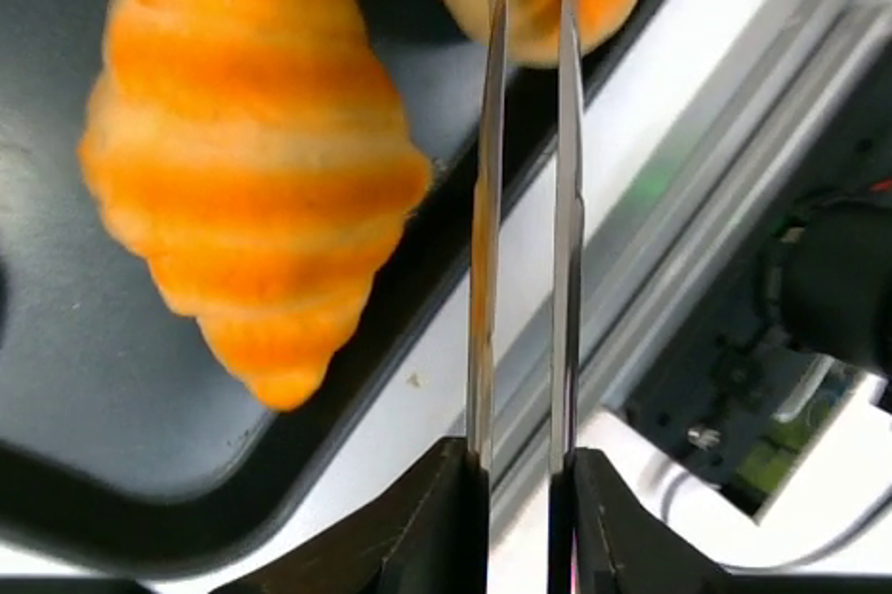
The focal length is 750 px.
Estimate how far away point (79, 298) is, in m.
0.205
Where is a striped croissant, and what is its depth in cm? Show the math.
Position in the image: (253, 157)
Edge pixels: (100, 209), (389, 74)
Apparent size = sqrt((389 - 100)^2 + (209 - 74)^2) = 319 px
Physical size: about 7.8 cm
Distance = focal length * physical size / apparent size = 750 * 7.8 / 319 = 18.3 cm
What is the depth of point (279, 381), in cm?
21.3
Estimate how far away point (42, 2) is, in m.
0.180
